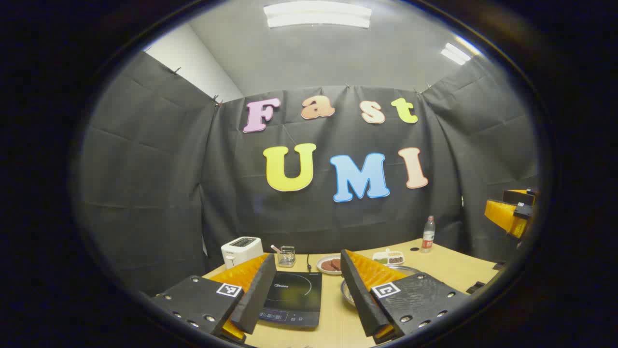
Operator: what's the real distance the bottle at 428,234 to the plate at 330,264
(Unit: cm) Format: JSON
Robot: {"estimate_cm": 55.7}
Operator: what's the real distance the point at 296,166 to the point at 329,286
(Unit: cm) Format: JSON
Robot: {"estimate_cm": 81.2}
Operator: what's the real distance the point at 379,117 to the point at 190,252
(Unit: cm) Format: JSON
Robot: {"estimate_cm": 179.2}
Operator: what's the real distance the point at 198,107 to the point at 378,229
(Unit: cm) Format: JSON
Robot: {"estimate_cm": 183.7}
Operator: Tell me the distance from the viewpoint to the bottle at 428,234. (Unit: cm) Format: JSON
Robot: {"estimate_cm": 58.0}
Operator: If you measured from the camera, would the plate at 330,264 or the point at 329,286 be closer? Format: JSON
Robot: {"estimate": "point at 329,286"}
